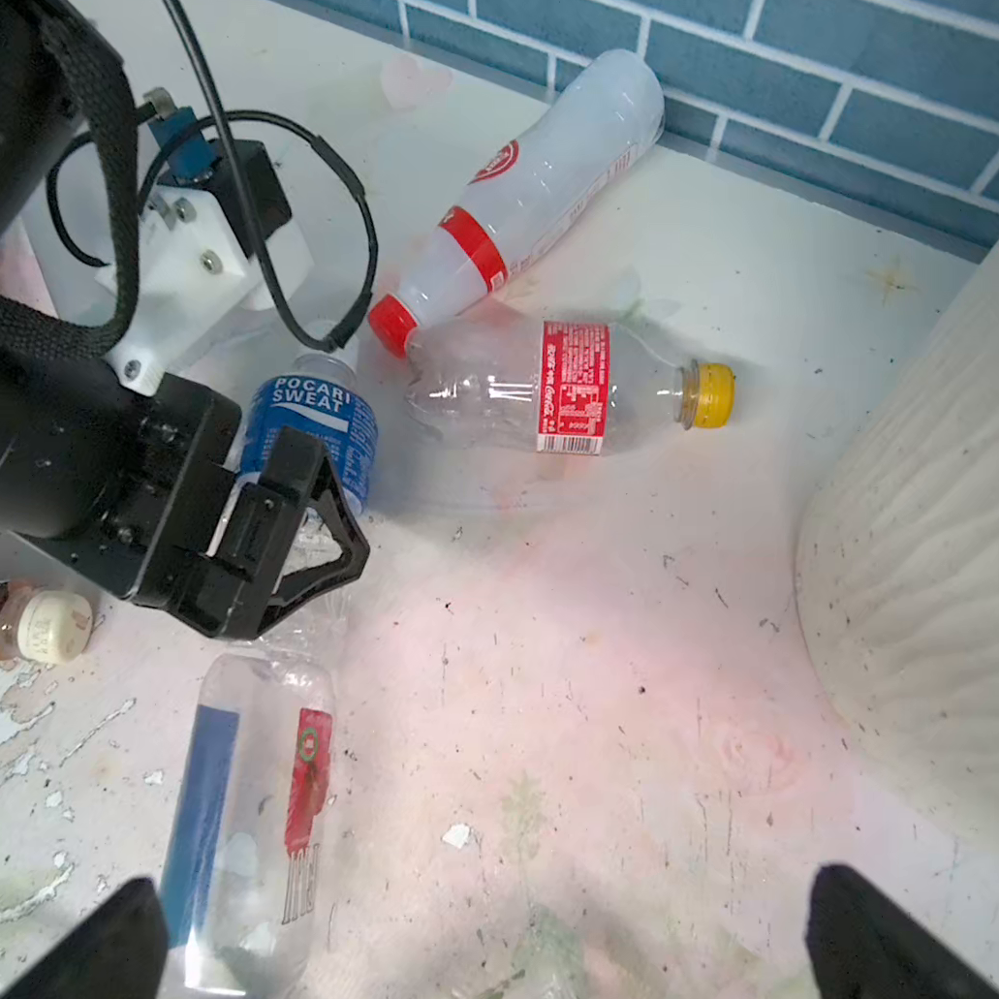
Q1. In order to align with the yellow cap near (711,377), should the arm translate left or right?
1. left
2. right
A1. 2.

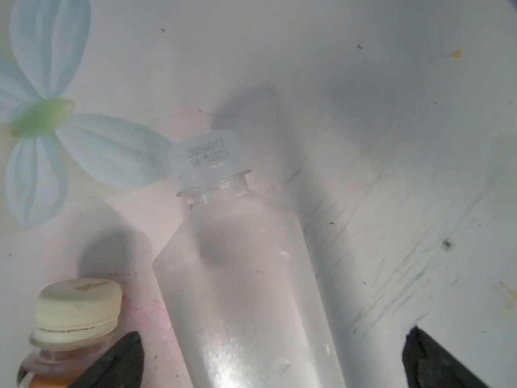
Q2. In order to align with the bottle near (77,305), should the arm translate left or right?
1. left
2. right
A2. 1.

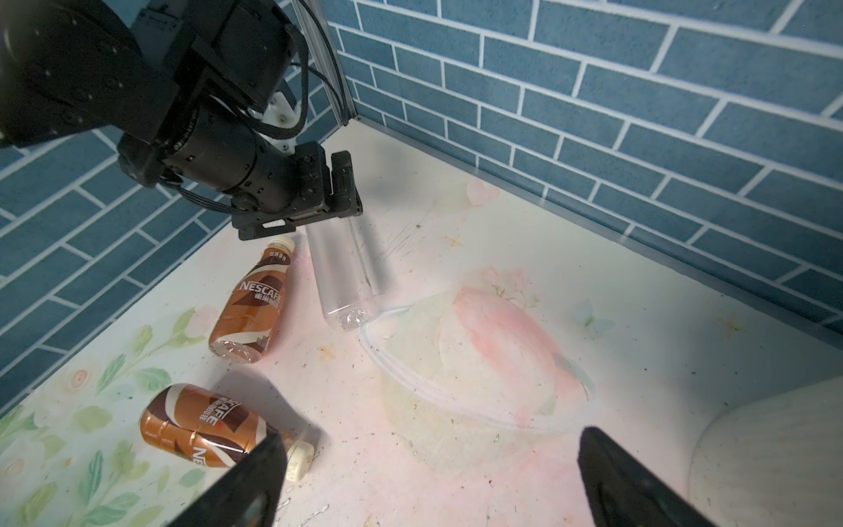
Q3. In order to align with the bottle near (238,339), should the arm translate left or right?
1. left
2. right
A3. 1.

